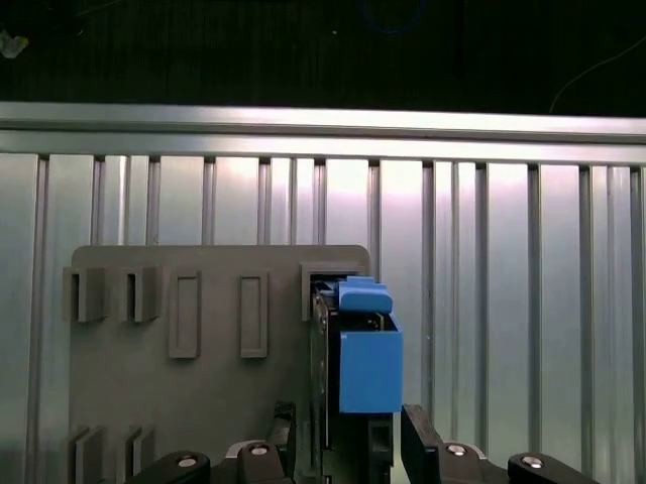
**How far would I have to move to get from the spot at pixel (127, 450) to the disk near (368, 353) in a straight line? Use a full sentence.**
Taking depth into account, the spot at pixel (127, 450) and the disk near (368, 353) are 8.2 inches apart.

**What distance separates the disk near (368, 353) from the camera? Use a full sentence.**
From the look of it, the disk near (368, 353) is 5.0 inches from the camera.

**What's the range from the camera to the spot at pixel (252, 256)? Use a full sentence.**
The spot at pixel (252, 256) sits 10.9 inches from the camera.

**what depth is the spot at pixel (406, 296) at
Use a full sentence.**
From where the picture was taken, the spot at pixel (406, 296) is about 11.3 inches away.

